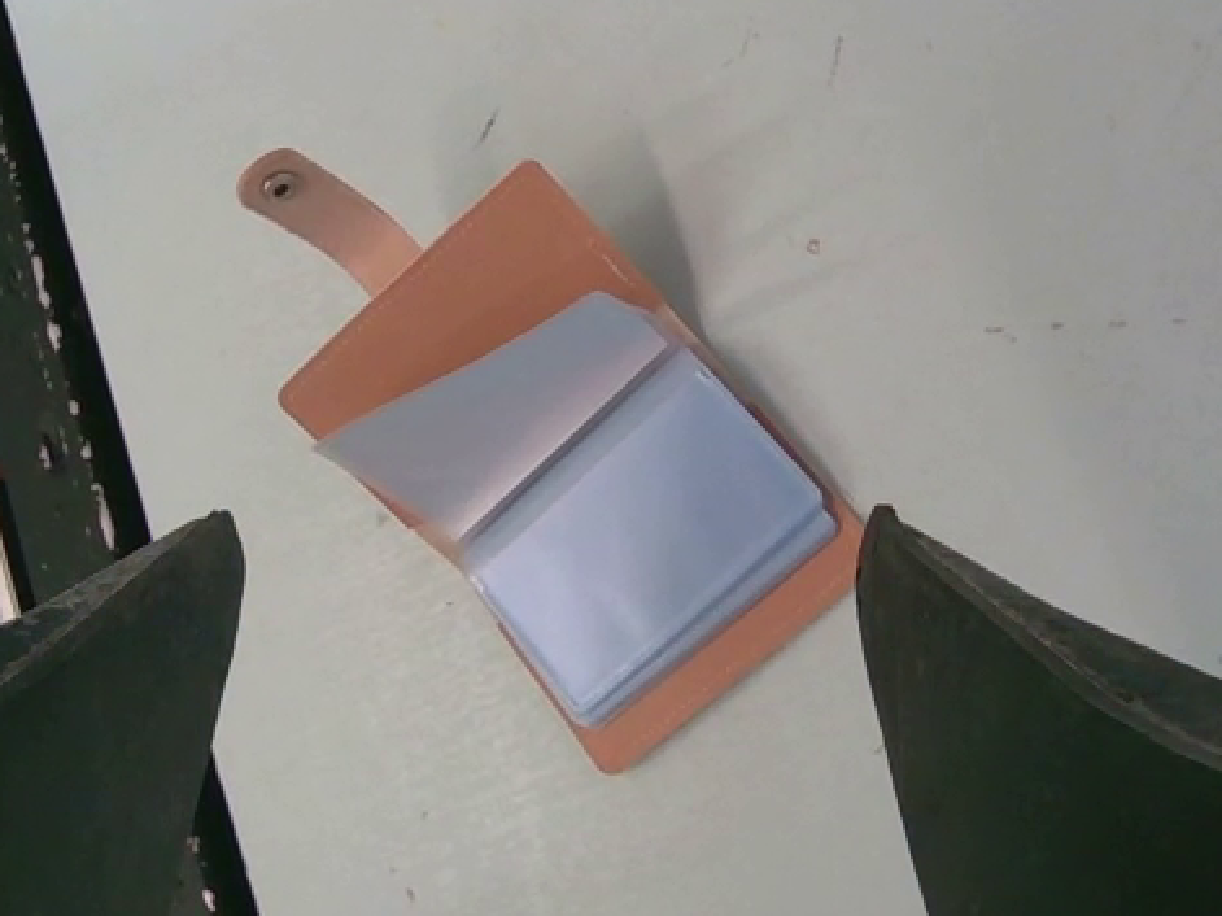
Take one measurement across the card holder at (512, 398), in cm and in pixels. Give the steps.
Real size ≈ 19.3 cm
Opposite edges: (299, 154), (752, 668)
Size in the image = √((752 - 299)² + (668 - 154)²) = 685 px
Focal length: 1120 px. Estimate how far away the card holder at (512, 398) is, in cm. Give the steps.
Depth = focal length × real size / size in the image = 1120 × 19.3 / 685 = 31.6 cm
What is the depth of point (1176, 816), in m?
0.073
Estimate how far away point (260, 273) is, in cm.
39.6
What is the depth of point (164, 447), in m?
0.400
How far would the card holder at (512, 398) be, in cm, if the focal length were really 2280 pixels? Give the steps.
Depth = focal length × real size / size in the image = 2280 × 19.3 / 685 = 64.2 cm
